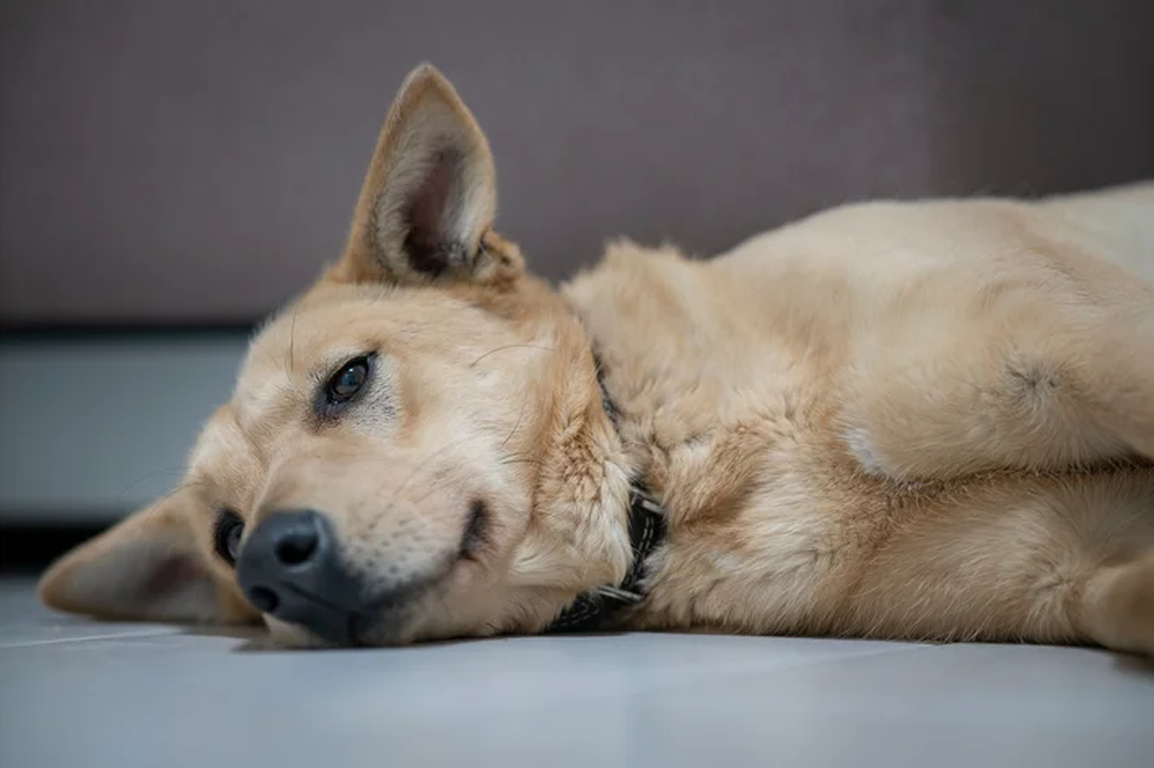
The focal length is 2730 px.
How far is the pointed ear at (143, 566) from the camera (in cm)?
101.0
